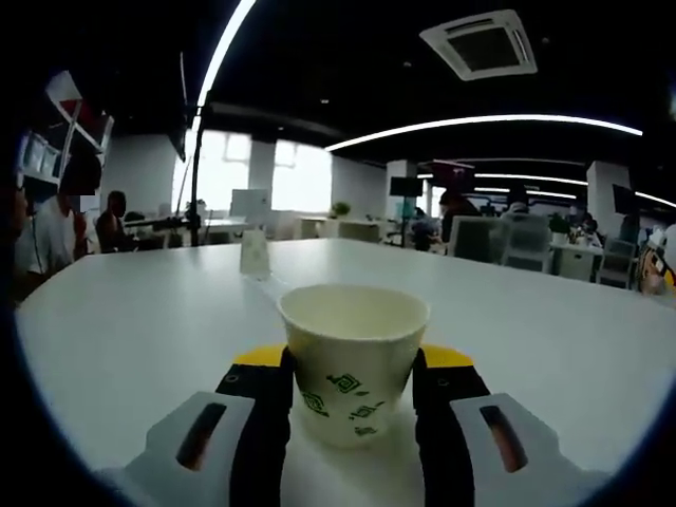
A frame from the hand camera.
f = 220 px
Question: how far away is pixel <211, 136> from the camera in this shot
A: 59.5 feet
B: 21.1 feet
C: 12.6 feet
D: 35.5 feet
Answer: C

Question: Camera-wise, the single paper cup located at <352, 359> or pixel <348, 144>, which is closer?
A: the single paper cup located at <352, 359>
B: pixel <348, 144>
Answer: A

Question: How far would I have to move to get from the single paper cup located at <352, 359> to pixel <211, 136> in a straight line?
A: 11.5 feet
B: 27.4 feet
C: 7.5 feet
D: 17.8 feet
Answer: D

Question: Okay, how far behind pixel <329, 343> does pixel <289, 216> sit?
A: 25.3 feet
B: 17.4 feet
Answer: B

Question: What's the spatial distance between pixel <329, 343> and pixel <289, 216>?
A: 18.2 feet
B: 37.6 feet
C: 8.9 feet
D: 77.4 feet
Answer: A

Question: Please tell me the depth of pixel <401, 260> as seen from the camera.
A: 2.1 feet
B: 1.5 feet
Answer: A

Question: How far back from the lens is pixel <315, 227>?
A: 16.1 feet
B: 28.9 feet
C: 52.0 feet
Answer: A

